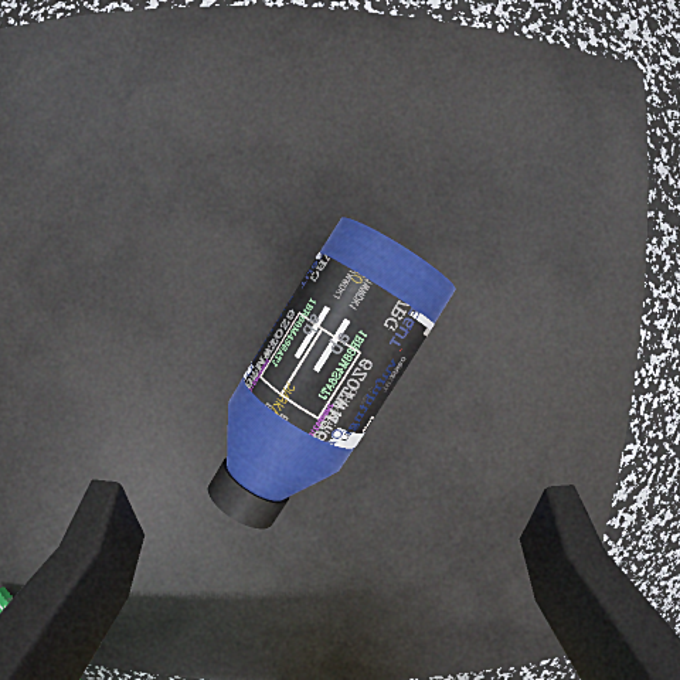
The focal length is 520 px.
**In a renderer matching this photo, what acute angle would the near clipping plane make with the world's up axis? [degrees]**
80

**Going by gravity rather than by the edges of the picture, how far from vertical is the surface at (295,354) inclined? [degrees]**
54

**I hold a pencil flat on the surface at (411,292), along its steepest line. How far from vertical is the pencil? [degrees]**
74

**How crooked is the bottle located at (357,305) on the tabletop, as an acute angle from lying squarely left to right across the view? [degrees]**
58

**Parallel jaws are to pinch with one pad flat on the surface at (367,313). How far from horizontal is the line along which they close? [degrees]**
85

